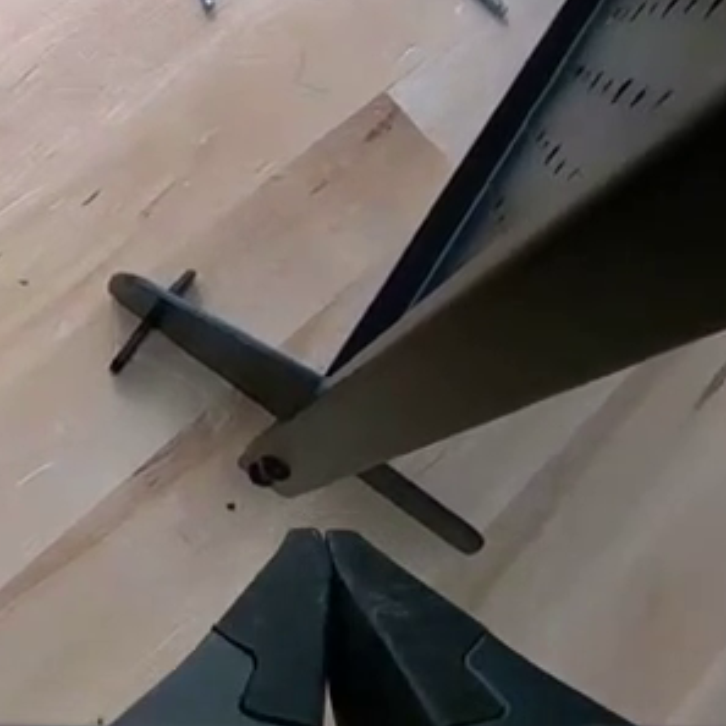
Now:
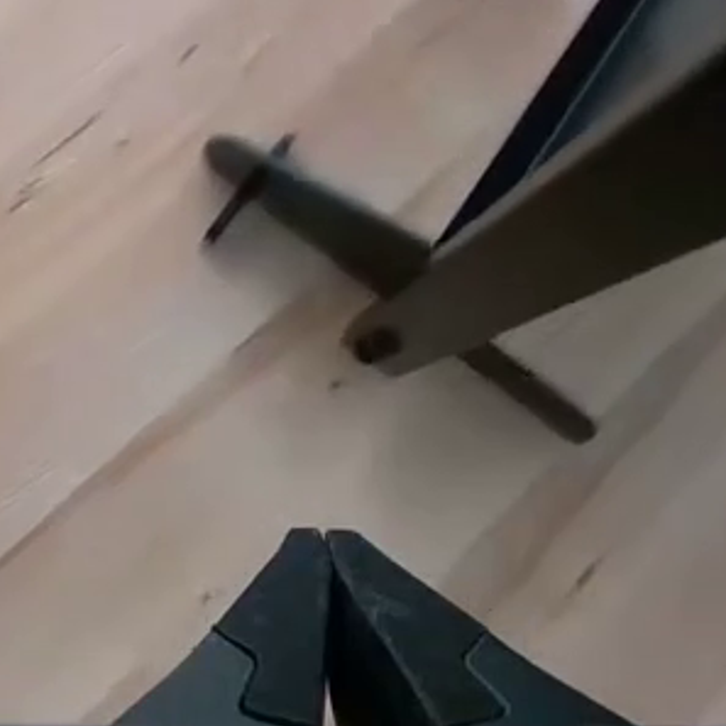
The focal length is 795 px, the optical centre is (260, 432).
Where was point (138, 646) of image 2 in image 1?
out of view
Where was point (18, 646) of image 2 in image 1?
out of view
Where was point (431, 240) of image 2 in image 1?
[320, 371]
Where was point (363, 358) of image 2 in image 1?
[257, 481]
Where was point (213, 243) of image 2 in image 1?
[118, 370]
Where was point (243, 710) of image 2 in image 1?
on the gripper
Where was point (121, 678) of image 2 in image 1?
out of view
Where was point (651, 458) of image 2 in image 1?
[532, 571]
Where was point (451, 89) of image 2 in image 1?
[337, 231]
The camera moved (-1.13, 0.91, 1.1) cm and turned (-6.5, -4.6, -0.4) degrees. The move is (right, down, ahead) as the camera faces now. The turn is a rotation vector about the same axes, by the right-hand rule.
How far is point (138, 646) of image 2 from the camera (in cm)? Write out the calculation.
In image 1: out of view, so can't triangulate
Depth by eye ≈ 21.8 cm
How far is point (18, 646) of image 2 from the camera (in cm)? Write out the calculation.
In image 1: out of view, so can't triangulate
Depth by eye ≈ 21.4 cm
